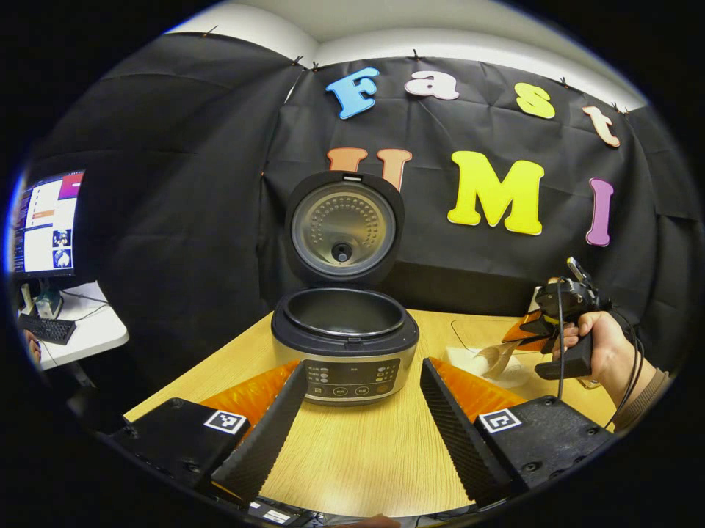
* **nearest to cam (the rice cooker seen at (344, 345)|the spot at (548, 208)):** The rice cooker seen at (344, 345).
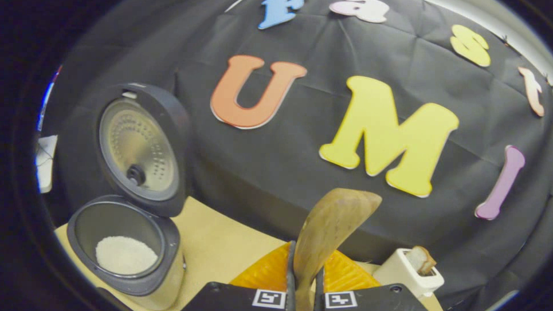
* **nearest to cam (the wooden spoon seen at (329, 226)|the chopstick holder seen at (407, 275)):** The wooden spoon.
